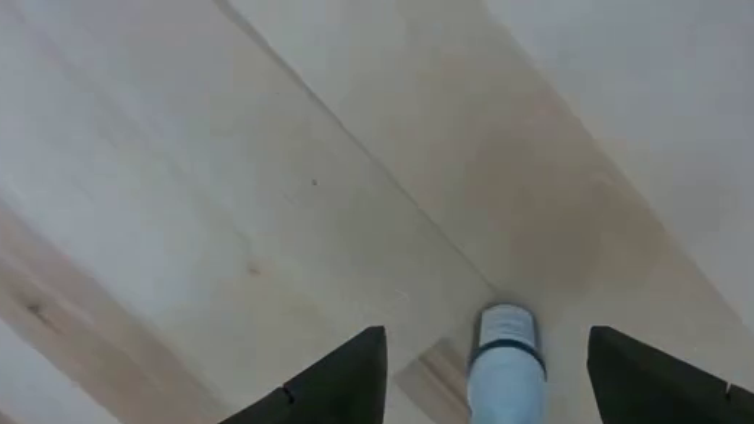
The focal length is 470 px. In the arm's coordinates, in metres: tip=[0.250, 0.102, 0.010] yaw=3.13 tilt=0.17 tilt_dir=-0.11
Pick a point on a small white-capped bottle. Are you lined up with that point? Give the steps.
Small white-capped bottle: pixel (507, 361)
Where the gripper would land: (489, 334)
Error right in the picture ~ 0.005 m
Error up in the picture ~ -0.003 m
Picture right, in the arm's axes = (cos(yaw), sin(yaw)) = (cos(3.13), sin(3.13)) = (-1.000, 0.012)
Picture up, in the arm's axes = (-sin(yaw), cos(yaw)) = (-0.012, -1.000)
Move = error right * picture right + error up * picture up = 0.005 * (-1.000, 0.012) + (-0.003) * (-0.012, -1.000) = (-0.005, 0.003) m
Target = tip + move = (0.250, 0.102) + (-0.005, 0.003) = (0.245, 0.105) m
Distance to move = sqrt((-0.005)**2 + 0.003**2) = 0.006 m
Lined up (within 0.02 m)? 0.006 < 0.02, so yes
